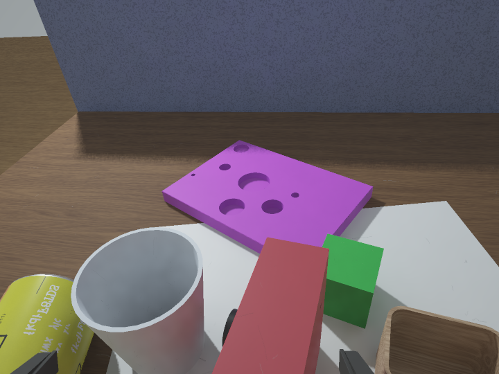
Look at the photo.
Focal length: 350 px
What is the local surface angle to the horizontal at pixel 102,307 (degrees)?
82

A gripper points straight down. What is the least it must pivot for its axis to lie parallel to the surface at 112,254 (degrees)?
8

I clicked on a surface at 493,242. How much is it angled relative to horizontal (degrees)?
0

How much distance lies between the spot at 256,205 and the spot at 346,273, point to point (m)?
0.15

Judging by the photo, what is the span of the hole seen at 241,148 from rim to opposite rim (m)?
0.02

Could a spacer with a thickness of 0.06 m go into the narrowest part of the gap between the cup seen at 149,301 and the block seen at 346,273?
yes

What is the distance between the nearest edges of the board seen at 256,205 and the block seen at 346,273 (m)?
0.01

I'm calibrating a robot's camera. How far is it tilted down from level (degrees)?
37

